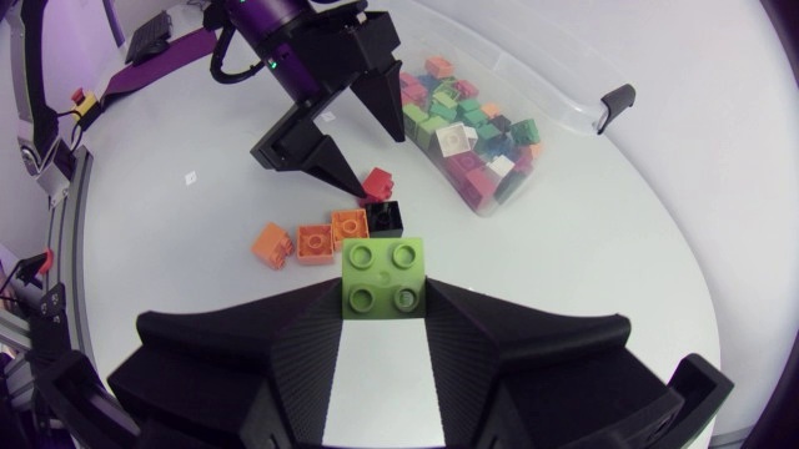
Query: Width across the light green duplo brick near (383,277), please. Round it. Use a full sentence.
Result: Width-wise, the light green duplo brick near (383,277) comes in at 0.03 m.
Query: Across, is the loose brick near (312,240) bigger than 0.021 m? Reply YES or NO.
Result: YES.
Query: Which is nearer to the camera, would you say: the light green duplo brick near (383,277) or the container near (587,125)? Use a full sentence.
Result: Of the two, the light green duplo brick near (383,277) and the container near (587,125), the one nearest the camera is the light green duplo brick.
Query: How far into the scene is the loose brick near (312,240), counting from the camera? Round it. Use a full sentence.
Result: The loose brick near (312,240) appears at a camera distance of 0.25 m.
